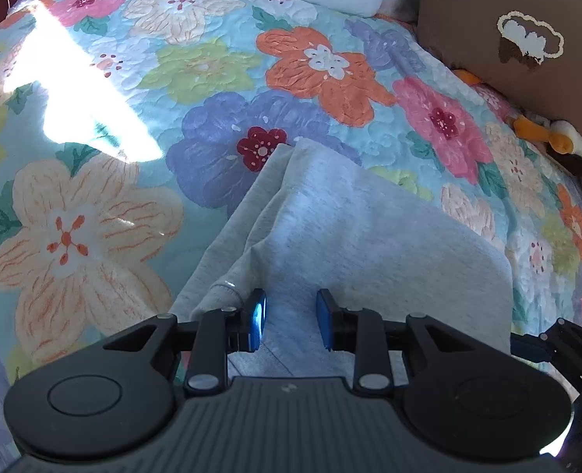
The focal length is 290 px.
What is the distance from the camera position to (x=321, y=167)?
16.6 centimetres

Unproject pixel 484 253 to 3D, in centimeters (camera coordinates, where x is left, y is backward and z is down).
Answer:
(-12.8, -16.3, 1.2)

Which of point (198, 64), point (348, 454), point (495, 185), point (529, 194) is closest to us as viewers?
point (348, 454)

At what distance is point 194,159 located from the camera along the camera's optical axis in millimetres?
207

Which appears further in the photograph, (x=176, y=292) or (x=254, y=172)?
(x=254, y=172)

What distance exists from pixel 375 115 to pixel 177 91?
20.0 centimetres

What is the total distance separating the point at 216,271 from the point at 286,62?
251mm

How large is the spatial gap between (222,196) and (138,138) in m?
0.086

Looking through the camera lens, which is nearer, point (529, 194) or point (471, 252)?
point (471, 252)

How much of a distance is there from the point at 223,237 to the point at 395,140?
0.675ft

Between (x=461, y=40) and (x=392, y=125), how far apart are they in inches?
11.85

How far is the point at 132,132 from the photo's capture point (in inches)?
7.80

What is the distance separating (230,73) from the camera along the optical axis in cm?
25.7

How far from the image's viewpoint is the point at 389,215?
162 millimetres

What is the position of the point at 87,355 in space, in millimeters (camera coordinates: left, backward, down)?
(56, -61, 33)

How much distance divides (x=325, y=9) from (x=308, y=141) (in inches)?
13.08

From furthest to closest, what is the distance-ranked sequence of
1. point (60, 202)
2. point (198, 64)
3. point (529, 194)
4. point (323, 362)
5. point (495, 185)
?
1. point (529, 194)
2. point (495, 185)
3. point (198, 64)
4. point (60, 202)
5. point (323, 362)

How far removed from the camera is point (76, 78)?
205 mm

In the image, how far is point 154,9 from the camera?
0.892 ft

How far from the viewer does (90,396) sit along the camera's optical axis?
47 millimetres

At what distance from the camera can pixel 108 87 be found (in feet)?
0.696

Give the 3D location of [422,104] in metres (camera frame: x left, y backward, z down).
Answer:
(-0.174, -0.328, -0.174)

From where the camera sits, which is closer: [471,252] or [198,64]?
[471,252]
